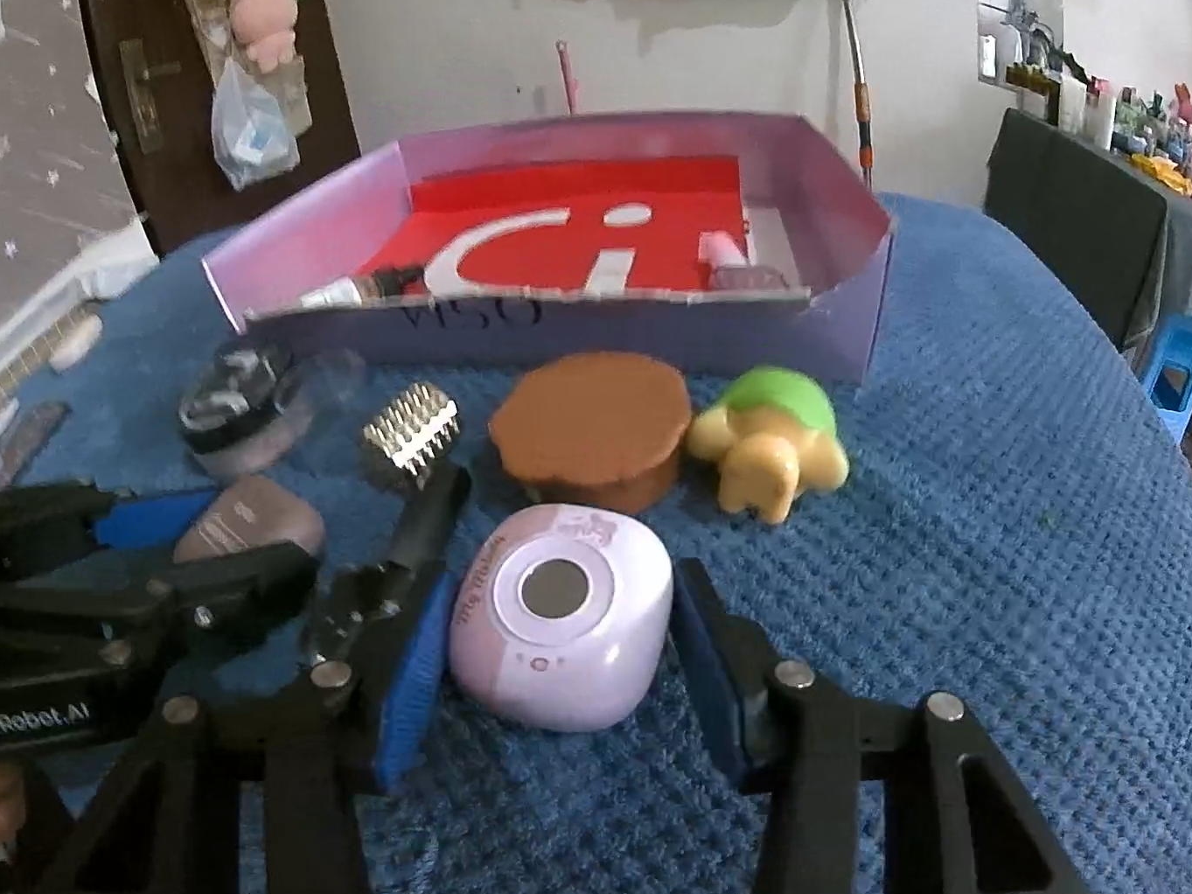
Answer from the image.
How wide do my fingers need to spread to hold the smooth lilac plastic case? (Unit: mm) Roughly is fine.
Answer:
45 mm.
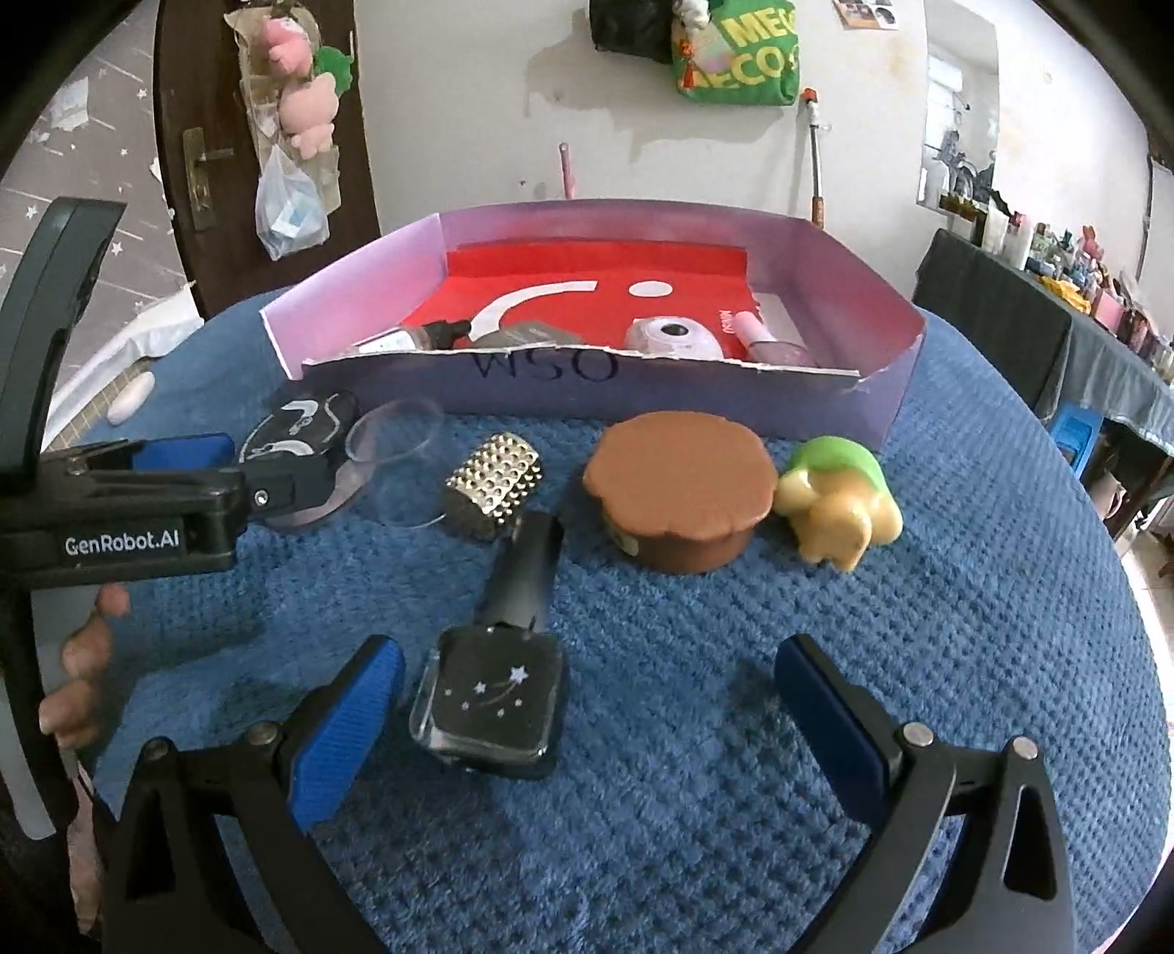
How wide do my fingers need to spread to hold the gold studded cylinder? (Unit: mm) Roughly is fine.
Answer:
24 mm.
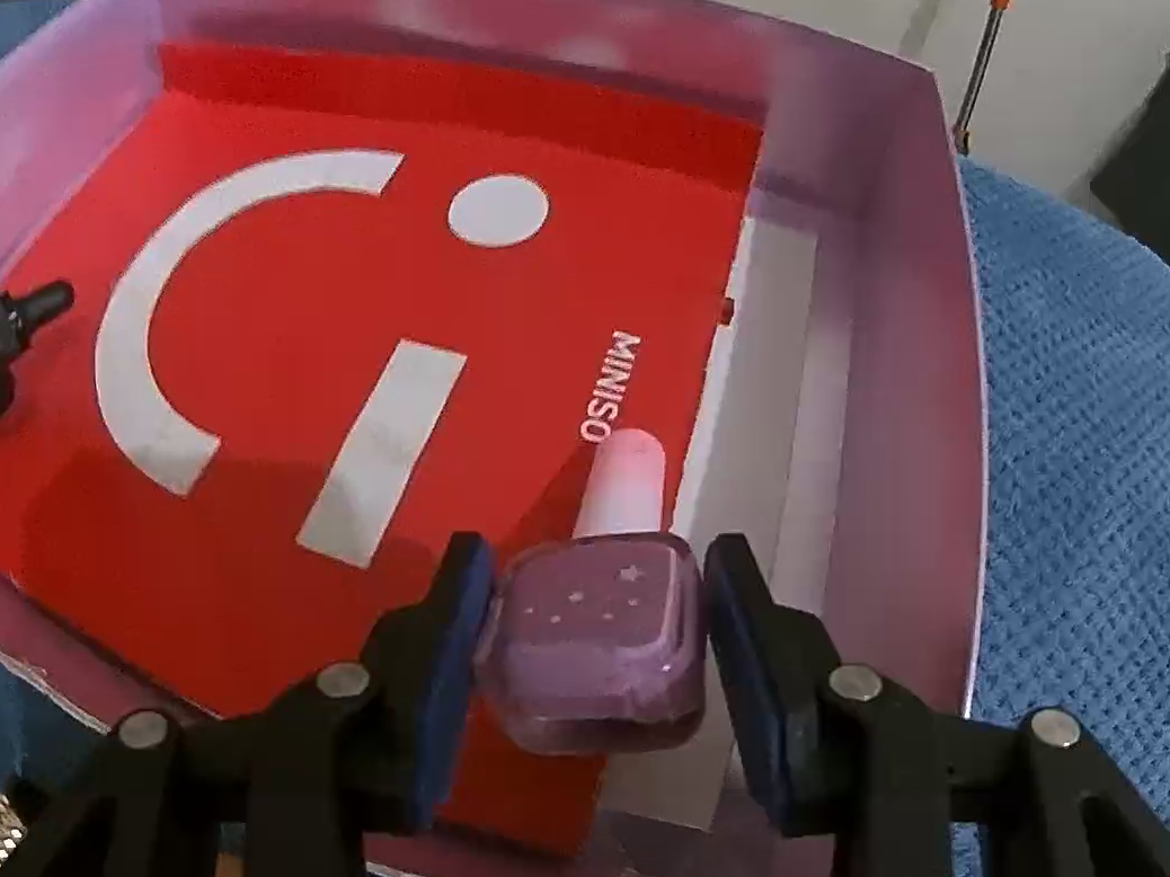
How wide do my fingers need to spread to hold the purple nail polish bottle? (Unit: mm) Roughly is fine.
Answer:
32 mm.
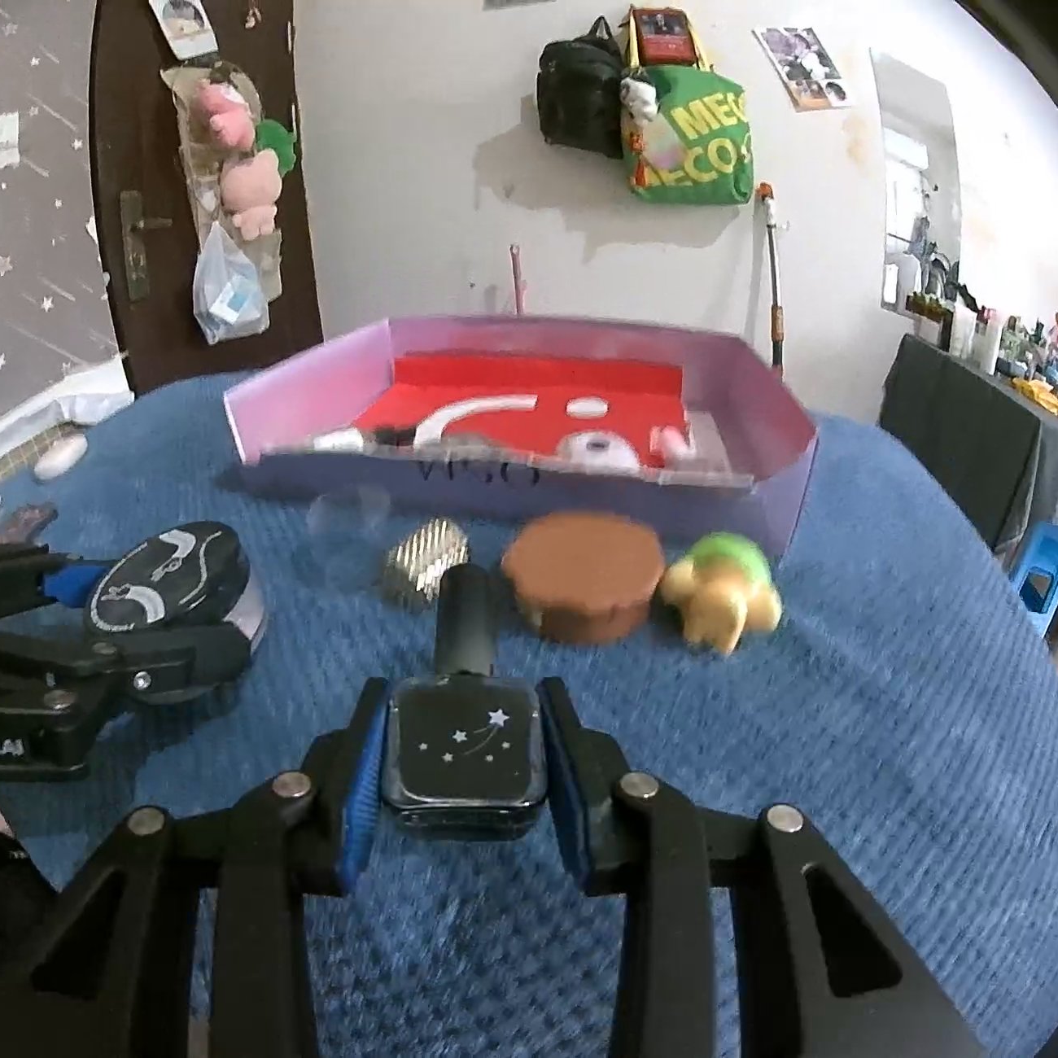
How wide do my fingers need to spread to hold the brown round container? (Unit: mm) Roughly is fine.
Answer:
56 mm.
